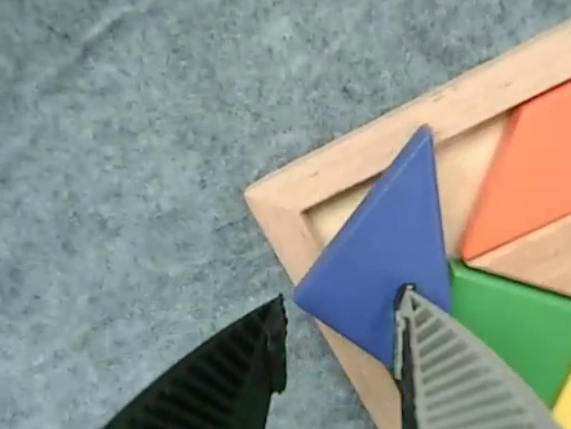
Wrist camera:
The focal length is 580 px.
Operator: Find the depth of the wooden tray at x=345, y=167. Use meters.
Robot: 0.126 meters
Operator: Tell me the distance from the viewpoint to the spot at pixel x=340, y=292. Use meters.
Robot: 0.124 meters
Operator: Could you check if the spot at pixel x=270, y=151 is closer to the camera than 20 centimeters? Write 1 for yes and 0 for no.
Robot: 1
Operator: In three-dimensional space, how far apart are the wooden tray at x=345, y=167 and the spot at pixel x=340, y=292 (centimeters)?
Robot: 2.7 centimeters
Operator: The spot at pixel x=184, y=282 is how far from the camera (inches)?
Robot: 5.8 inches
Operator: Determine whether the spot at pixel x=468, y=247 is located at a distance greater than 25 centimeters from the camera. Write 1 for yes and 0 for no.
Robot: 0
